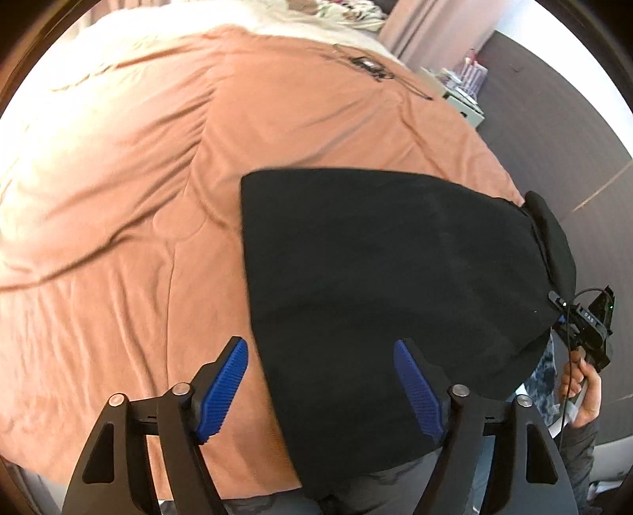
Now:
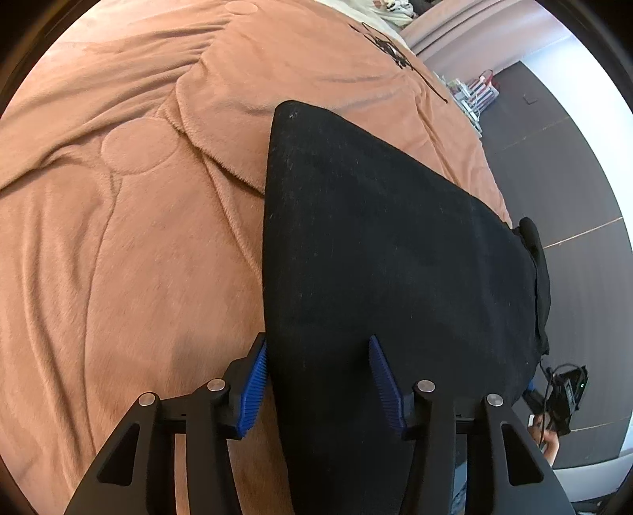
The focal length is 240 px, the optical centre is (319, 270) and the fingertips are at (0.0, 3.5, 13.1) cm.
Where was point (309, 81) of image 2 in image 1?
[291, 134]
